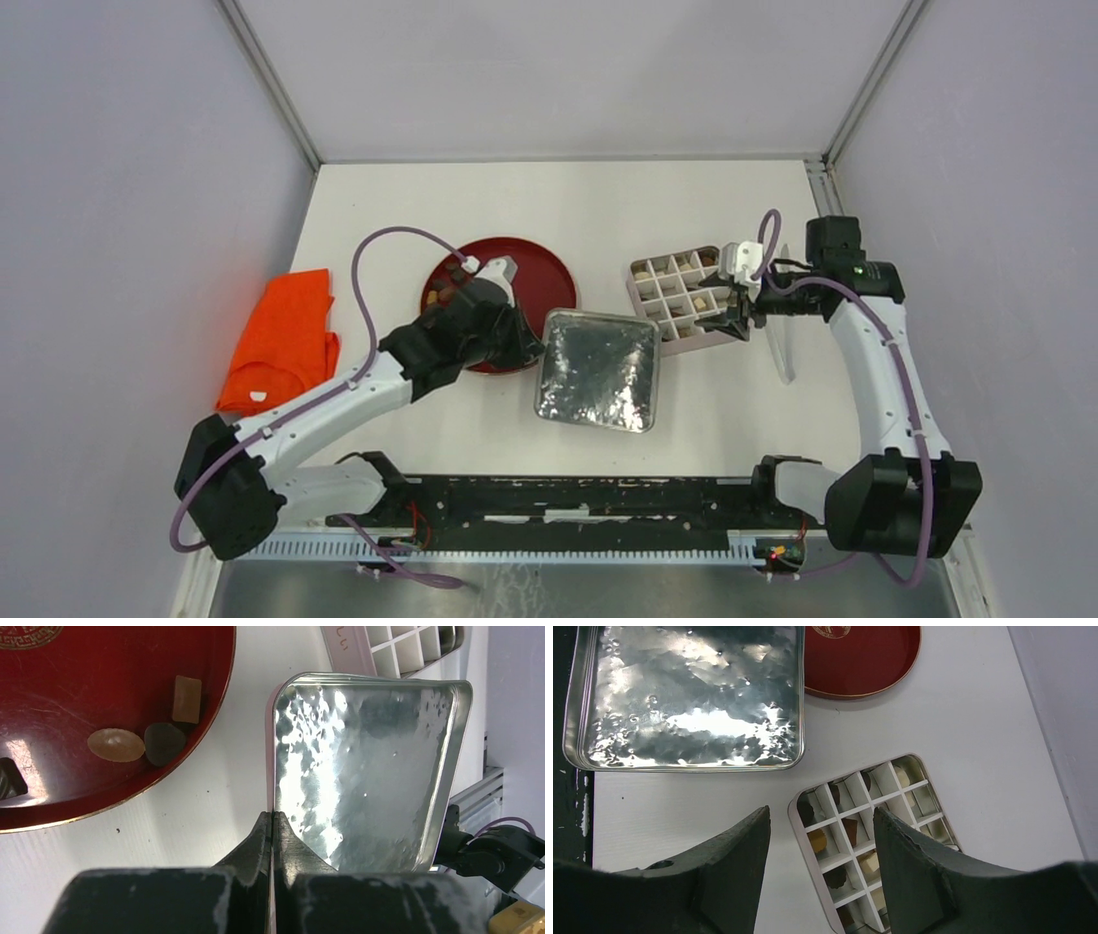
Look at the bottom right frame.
Q1. Which is at a greater distance from the camera, pixel (661, 687) or pixel (1092, 823)?
A1. pixel (1092, 823)

Q2. Quick one: how much further out is pixel (1029, 813) than pixel (664, 648) in cm? Round it. Leave out the unit.
A2. 22

Q3. what is distance between pixel (850, 812) and pixel (1029, 813)
Use cm. Round it. Leave out the unit.
A3. 34

Q4. Could you estimate how far pixel (1049, 738) is from the camera in cm? Round it. Leave out the unit.
A4. 51

